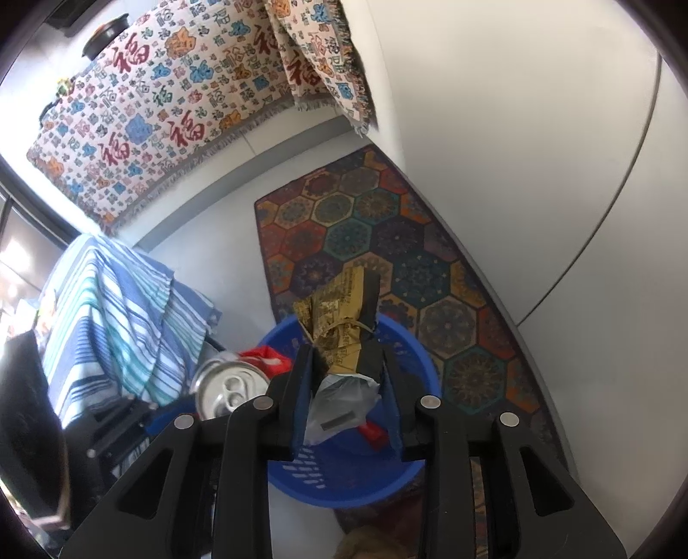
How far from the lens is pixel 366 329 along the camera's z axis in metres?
0.123

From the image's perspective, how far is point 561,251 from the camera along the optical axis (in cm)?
20.8

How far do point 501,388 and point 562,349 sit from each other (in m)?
0.196

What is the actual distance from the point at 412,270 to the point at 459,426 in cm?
55.3

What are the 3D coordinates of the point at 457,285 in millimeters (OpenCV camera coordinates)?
(256, 4, 547)

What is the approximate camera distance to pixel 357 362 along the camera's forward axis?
102 millimetres

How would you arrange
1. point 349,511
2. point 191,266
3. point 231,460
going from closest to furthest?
point 231,460 < point 349,511 < point 191,266

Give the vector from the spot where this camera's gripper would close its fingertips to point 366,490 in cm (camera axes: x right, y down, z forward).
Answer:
(2.8, 20.2, 10.7)

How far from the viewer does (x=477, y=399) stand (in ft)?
1.386

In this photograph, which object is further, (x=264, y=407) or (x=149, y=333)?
(x=149, y=333)

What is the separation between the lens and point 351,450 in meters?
0.417

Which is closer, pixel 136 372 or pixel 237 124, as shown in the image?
pixel 136 372

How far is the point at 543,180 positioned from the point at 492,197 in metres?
0.111

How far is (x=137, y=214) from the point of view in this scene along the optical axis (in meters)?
0.797

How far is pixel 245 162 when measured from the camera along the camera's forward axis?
859 mm

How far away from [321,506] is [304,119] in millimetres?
1007

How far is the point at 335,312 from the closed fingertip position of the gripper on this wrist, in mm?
23

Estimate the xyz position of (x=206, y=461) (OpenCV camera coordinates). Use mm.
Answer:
(-42, 55, 61)

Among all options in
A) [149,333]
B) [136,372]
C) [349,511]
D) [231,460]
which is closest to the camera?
[231,460]

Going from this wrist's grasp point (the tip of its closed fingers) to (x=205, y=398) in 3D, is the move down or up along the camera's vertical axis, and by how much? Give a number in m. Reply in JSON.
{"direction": "down", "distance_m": 0.038}

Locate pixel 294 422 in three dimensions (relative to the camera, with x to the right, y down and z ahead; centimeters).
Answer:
(-1.4, 4.2, 7.2)

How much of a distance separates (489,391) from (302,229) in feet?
2.063

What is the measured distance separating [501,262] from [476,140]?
0.189 m

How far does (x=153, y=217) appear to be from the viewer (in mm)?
853

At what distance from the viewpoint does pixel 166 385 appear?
0.313 meters

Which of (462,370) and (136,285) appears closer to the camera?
(136,285)

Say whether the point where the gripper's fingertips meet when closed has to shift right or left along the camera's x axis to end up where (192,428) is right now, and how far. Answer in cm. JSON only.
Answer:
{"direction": "left", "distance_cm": 4.5}
